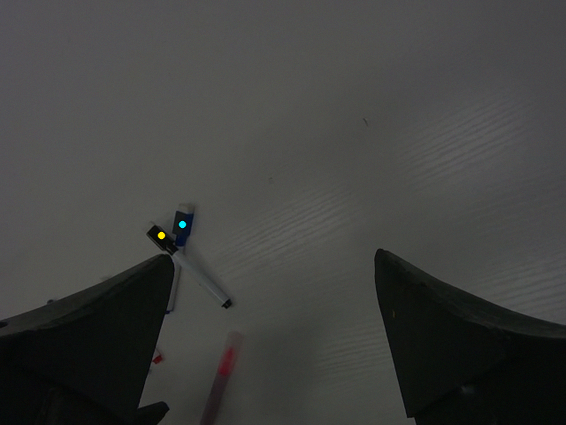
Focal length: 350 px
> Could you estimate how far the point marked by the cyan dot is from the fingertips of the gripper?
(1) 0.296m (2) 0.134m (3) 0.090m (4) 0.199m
4
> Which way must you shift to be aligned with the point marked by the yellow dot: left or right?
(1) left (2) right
1
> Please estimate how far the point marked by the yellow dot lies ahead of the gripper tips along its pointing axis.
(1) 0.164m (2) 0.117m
2
